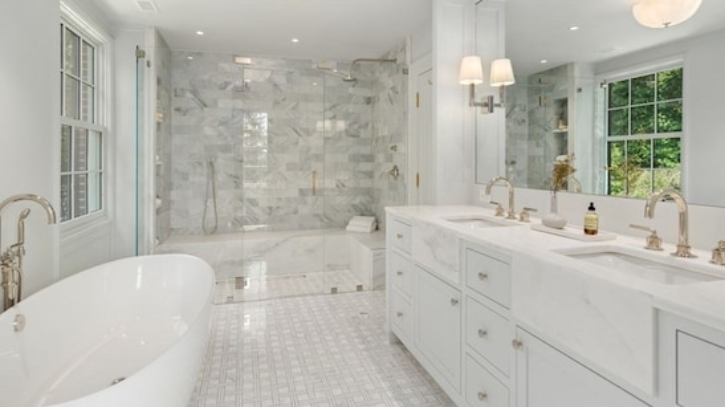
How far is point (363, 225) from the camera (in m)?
4.53
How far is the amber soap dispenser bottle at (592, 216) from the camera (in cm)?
174.3
